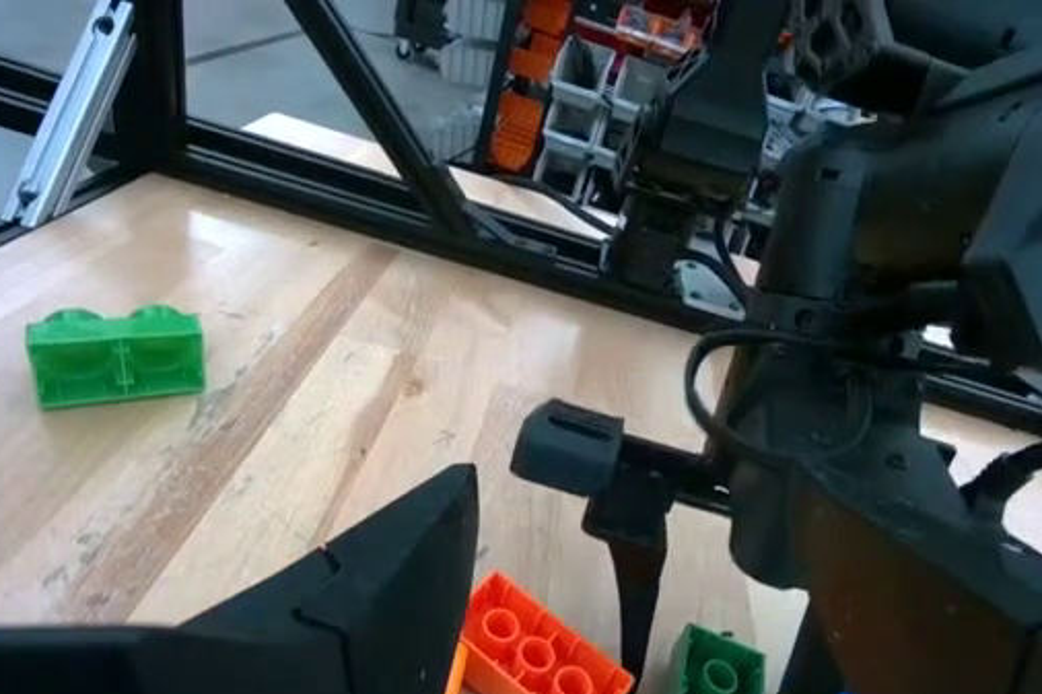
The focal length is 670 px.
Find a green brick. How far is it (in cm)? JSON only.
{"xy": [122, 359], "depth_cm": 28.5}
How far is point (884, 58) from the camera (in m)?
0.169
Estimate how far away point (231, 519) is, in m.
0.262
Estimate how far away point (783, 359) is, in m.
0.200
